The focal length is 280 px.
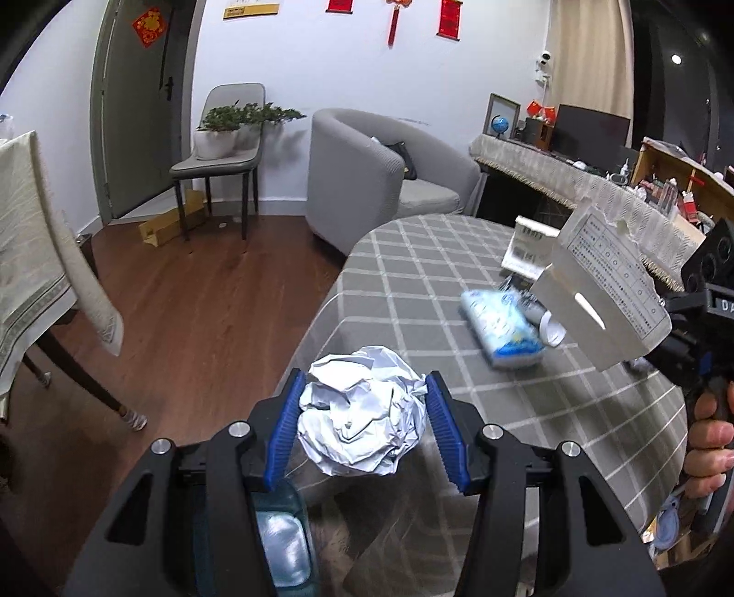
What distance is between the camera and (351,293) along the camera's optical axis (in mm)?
234

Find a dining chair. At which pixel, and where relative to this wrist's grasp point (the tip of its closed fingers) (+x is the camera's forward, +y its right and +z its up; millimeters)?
[220,160], offset (890, -643, 672)

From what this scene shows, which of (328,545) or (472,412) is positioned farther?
(328,545)

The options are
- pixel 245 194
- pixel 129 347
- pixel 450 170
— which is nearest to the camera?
pixel 129 347

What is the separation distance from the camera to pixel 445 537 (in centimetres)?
11.8

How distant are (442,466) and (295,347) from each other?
2.537 feet

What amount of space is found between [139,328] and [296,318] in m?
0.608

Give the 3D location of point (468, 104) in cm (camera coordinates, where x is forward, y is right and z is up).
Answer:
(131.8, 63.4, 122.1)

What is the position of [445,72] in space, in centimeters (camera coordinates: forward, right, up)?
(118.2, 47.2, 135.3)

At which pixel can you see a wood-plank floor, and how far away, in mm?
(206, 299), 955 mm

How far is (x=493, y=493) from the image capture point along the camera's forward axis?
0.159 feet

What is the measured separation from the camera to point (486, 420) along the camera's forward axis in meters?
0.152

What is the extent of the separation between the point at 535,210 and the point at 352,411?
193.7 cm

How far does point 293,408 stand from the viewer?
0.096 m

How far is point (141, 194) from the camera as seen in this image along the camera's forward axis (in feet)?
5.456

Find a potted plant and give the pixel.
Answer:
(229,123)

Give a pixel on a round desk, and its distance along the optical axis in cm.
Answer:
[413,275], 27.1 cm

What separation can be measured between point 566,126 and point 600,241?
185.5cm

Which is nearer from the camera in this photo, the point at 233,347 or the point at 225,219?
the point at 233,347

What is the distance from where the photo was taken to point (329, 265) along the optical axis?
1.236m

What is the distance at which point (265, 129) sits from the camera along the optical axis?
1.292m

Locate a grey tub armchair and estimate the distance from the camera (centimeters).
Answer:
[367, 169], 85.9 centimeters

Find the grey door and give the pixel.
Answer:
(133,115)
